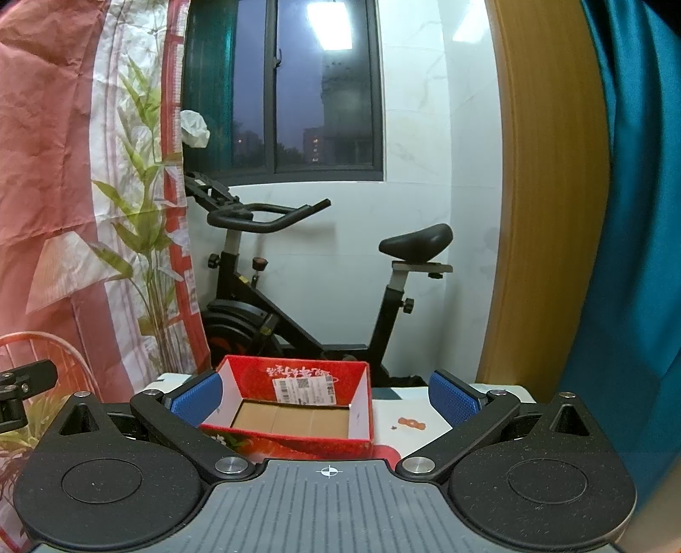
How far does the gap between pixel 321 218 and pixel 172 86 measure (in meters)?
0.787

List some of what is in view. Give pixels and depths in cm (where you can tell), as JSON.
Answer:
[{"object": "dark-framed window", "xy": [281, 85]}, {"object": "teal curtain", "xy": [639, 213]}, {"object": "curved wooden panel", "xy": [549, 192], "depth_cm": 56.9}, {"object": "black saddle", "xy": [417, 244], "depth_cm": 92.9}]

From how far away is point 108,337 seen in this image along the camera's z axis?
1.953 ft

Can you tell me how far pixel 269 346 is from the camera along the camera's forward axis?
115.8 centimetres

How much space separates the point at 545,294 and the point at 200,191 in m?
1.053

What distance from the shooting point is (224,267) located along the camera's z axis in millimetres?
1093

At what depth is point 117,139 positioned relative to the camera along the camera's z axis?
0.556 meters

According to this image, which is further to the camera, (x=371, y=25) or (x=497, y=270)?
(x=371, y=25)

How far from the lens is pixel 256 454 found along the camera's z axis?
1.509ft

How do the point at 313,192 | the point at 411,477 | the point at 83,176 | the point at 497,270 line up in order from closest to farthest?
the point at 411,477 → the point at 83,176 → the point at 497,270 → the point at 313,192

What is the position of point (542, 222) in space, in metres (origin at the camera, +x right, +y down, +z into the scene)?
(0.500, -0.174, 0.598)

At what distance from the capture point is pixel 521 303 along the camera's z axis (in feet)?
2.203

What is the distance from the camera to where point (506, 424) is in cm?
7.2

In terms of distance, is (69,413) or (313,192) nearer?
(69,413)

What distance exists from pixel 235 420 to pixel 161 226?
55.6 cm

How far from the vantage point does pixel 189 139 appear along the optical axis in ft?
4.036

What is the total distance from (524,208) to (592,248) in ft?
0.787

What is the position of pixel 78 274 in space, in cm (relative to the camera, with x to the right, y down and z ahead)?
(-50.3, -4.6, 49.8)
